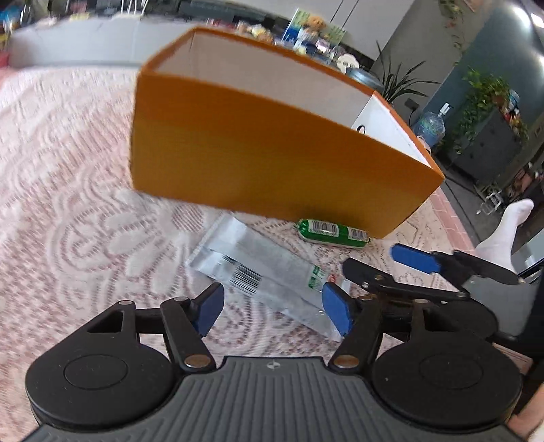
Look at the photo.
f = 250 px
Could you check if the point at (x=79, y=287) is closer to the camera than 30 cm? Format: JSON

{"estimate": true}

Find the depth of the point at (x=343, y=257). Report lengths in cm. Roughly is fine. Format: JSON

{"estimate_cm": 25}

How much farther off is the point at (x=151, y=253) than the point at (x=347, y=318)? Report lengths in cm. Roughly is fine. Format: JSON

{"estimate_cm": 8}

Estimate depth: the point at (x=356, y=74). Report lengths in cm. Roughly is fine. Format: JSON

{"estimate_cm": 130}

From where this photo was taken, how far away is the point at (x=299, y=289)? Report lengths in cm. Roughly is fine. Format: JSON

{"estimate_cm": 20}

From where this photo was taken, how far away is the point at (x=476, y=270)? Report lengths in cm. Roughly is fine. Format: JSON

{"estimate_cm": 16}

